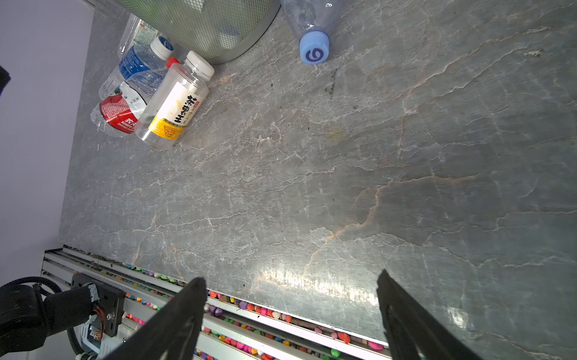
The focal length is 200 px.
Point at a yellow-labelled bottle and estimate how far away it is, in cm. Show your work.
Location: (179, 96)
Opposite edges: (149, 144), (203, 58)
Apparent size = sqrt((203 - 149)^2 + (144 - 58)^2) = 102 px
Real size: about 15.0 cm
Distance from the camera = focal length * real size / apparent size = 200 * 15.0 / 102 = 29.4 cm
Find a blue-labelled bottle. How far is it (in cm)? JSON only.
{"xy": [311, 16], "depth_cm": 22.1}
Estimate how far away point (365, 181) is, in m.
0.210
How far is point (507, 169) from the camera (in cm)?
16.3
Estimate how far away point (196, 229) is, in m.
0.310
